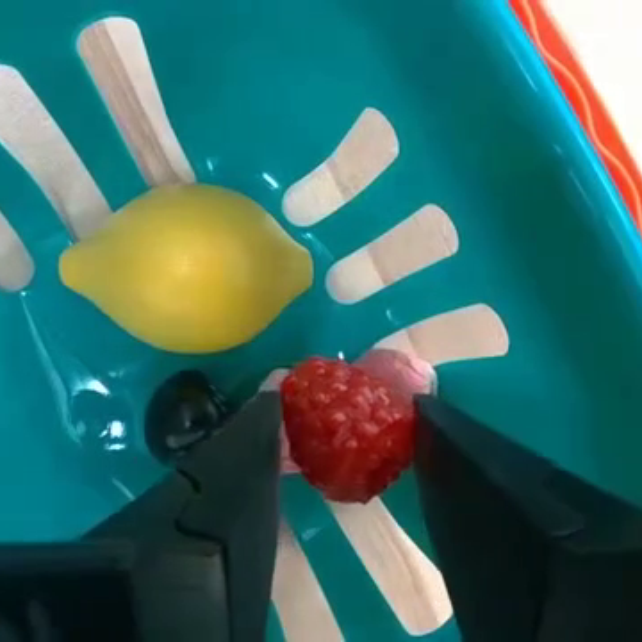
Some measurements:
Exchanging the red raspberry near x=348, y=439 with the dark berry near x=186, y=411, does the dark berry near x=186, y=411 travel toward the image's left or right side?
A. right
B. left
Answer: A. right
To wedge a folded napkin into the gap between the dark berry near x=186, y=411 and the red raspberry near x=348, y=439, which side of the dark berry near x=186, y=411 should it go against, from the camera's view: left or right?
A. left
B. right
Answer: B. right
